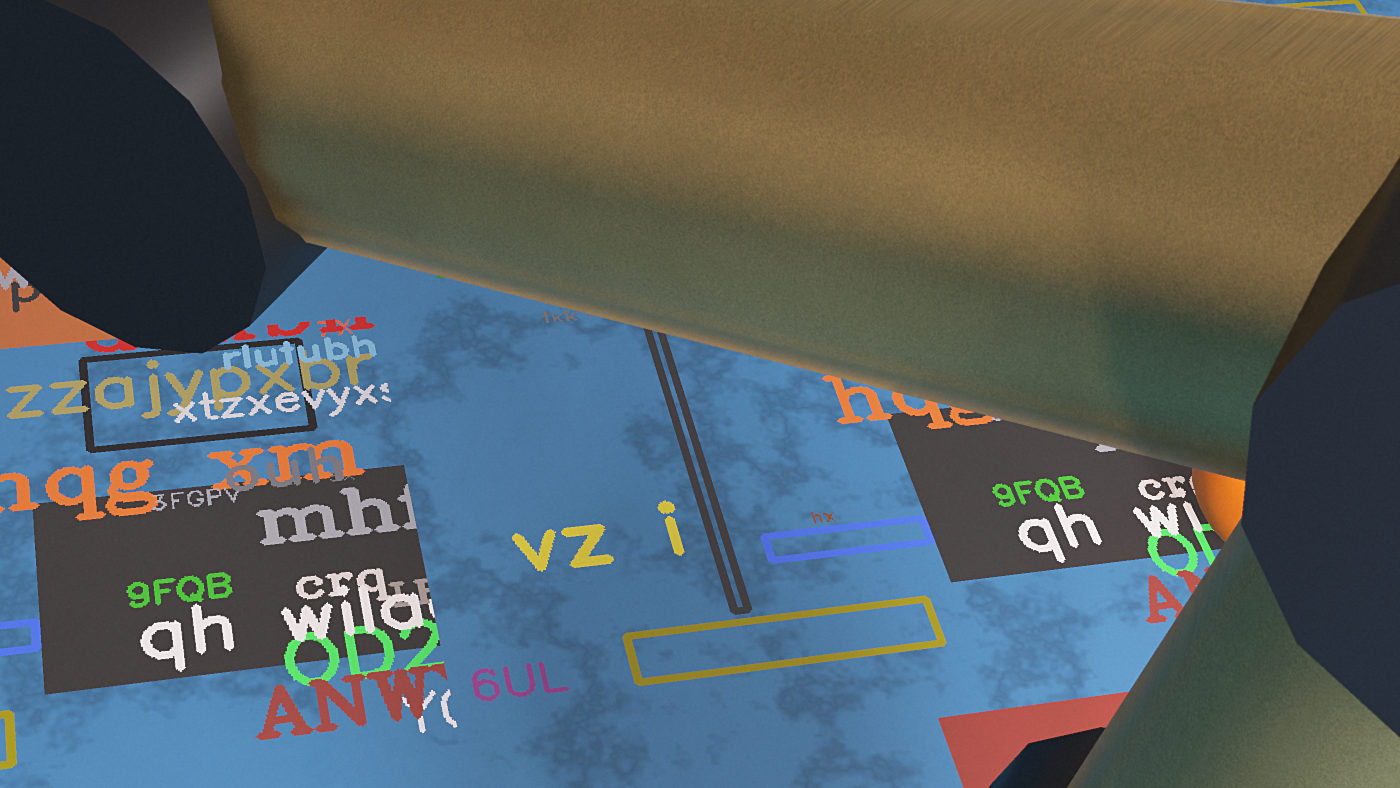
Which of point (726, 125) and point (503, 332) is at the greater distance from the camera?
point (503, 332)

Report the depth value at point (1219, 501). [inches]
31.2

Distance between point (726, 125) and point (1275, 1) please
[inches]
27.5

Guess how far point (120, 778) is from the lens. [inches]
27.9

closest to cam between point (104, 654) and point (1275, 1)?
point (104, 654)

Compute the depth of point (1217, 484) in camera coordinates. [inches]
31.1

